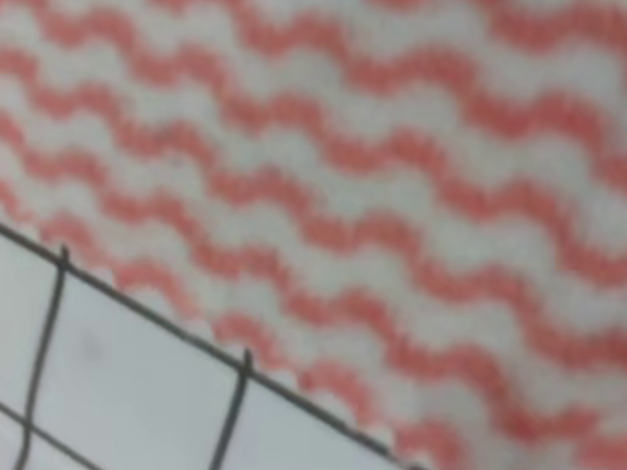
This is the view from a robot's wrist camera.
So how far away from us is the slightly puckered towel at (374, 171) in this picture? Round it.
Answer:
roughly 16 centimeters
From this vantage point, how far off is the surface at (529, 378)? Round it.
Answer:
roughly 15 centimeters
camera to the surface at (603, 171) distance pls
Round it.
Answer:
roughly 14 centimeters
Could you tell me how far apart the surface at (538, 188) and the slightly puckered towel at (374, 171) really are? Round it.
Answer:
roughly 3 centimeters
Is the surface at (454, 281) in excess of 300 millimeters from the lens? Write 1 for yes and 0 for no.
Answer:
0
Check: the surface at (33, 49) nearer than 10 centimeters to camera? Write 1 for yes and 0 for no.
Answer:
0
